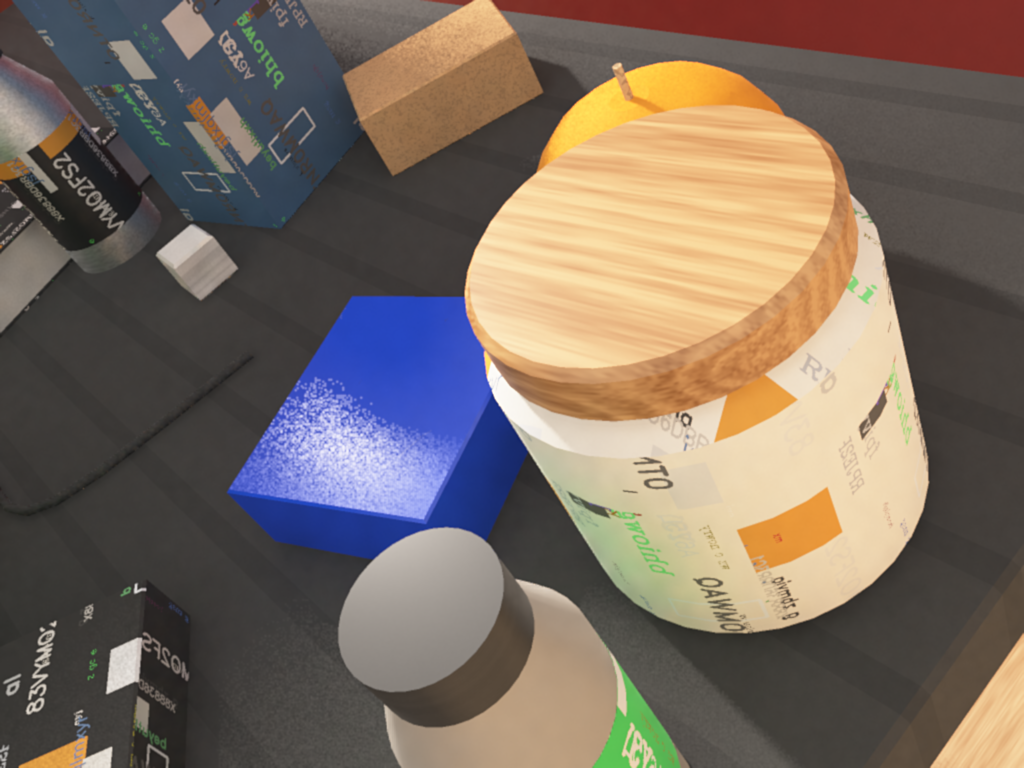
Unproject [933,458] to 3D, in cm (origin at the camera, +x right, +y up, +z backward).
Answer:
(10.4, -1.8, -25.8)

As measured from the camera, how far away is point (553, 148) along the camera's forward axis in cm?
29.4

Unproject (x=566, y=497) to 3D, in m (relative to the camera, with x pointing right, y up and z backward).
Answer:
(0.012, -0.025, -0.231)

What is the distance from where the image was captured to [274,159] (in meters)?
0.456

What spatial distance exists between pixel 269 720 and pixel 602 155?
0.176 metres

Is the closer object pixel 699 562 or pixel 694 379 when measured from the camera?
pixel 694 379

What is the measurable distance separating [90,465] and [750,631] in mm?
273

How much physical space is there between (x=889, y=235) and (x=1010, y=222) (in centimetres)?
3.3

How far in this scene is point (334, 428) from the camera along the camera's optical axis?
313 mm

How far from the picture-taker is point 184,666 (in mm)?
310

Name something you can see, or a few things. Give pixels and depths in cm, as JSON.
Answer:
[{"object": "box", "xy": [385, 434], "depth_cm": 30.2}, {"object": "cube", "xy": [197, 261], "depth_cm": 44.2}]

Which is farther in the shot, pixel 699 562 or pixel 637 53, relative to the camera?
pixel 637 53

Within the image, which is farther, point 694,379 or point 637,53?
point 637,53

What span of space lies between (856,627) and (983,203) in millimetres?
142

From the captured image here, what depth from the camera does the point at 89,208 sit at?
486mm

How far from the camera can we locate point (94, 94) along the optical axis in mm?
455

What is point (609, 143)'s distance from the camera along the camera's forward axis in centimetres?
23.5

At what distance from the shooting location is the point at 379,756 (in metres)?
0.266
